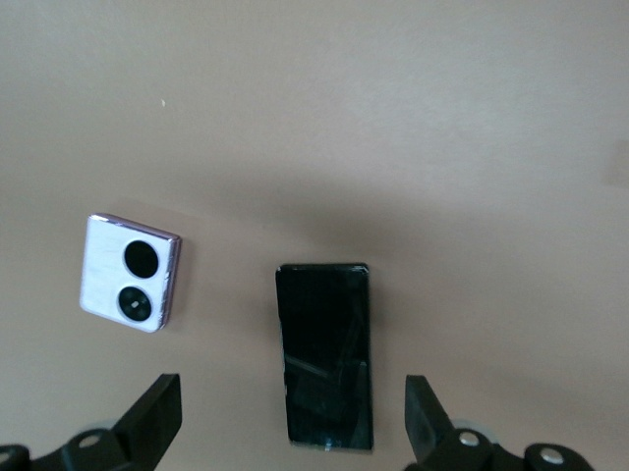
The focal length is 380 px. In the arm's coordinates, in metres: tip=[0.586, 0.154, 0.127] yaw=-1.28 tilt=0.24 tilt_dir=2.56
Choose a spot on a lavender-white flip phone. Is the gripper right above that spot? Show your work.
Lavender-white flip phone: at (129, 274)
Going straight down, the gripper lands at: (334, 283)
Offset right in the picture ≈ -0.166 m
Offset up in the picture ≈ 0.002 m
Picture right, in the arm's axes = (cos(yaw), sin(yaw)) = (cos(-1.28), sin(-1.28)) = (0.287, -0.958)
Picture up, in the arm's axes = (-sin(yaw), cos(yaw)) = (0.958, 0.287)
Move = offset right · picture right + offset up · picture up = -0.166 · (0.287, -0.958) + 0.002 · (0.958, 0.287) = (-0.046, 0.160) m
Target = tip + move = (0.586, 0.154) + (-0.046, 0.160) = (0.540, 0.314) m
Distance to move = √((-0.046)² + 0.160²) = 0.166 m
Lined up (within 0.02 m)? 0.166 ≥ 0.02, so no
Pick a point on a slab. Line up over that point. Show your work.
Slab: at (325, 353)
Going straight down, the gripper lands at: (334, 283)
Offset right in the picture ≈ -0.007 m
Offset up in the picture ≈ -0.057 m
Picture right, in the arm's axes = (cos(yaw), sin(yaw)) = (cos(-1.28), sin(-1.28)) = (0.287, -0.958)
Picture up, in the arm's axes = (-sin(yaw), cos(yaw)) = (0.958, 0.287)
Move = offset right · picture right + offset up · picture up = -0.007 · (0.287, -0.958) + (-0.057) · (0.958, 0.287) = (-0.057, -0.010) m
Target = tip + move = (0.586, 0.154) + (-0.057, -0.010) = (0.529, 0.144) m
Distance to move = √((-0.057)² + (-0.010)²) = 0.058 m
Lined up before the move (within 0.02 m)? 0.058 ≥ 0.02, so no
